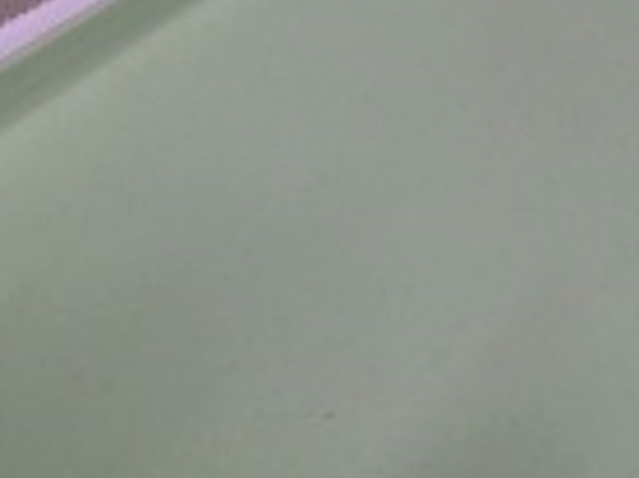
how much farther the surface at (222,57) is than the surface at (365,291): 4 cm
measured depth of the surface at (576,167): 23 cm
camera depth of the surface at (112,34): 23 cm
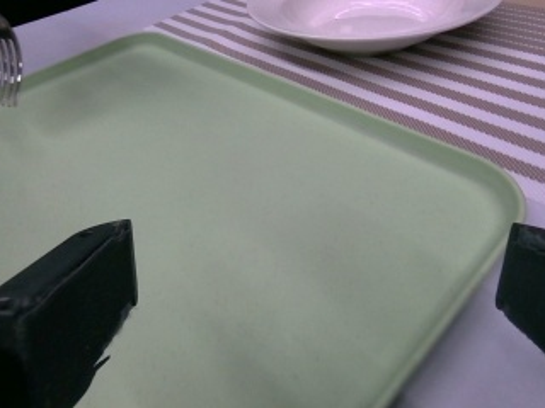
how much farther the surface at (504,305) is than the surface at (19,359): 3 cm
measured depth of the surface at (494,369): 13 cm
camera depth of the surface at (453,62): 27 cm
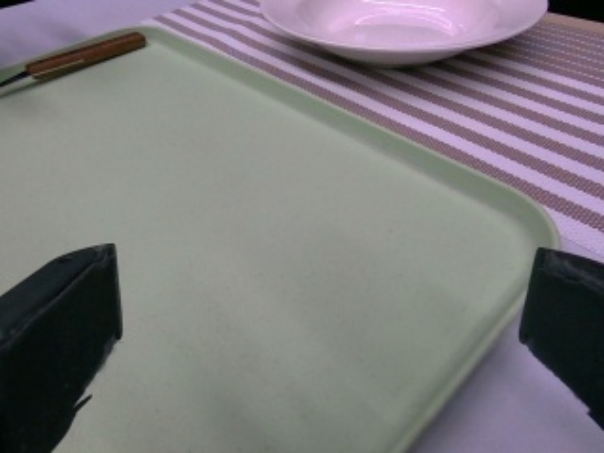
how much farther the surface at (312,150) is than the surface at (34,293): 17 cm
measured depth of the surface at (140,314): 16 cm
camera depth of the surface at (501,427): 13 cm
